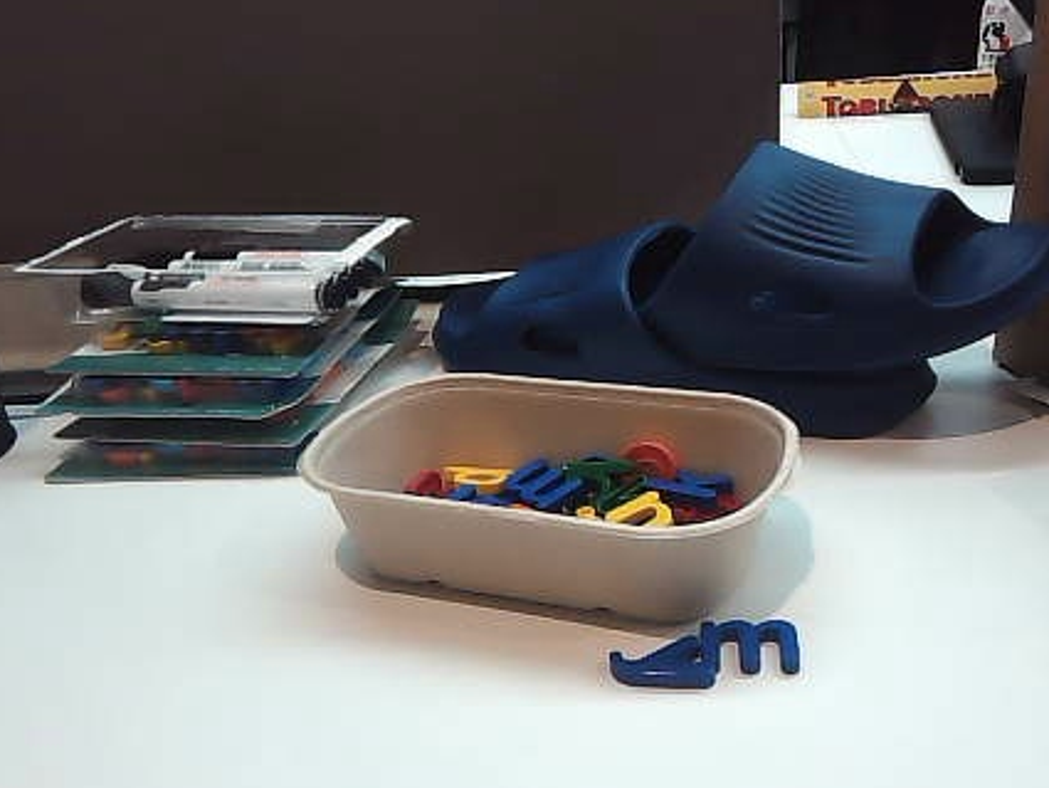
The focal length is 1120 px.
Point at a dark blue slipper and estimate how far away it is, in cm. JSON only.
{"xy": [820, 270], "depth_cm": 49.5}
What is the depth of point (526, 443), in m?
0.497
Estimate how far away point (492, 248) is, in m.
0.708
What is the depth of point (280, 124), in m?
0.675
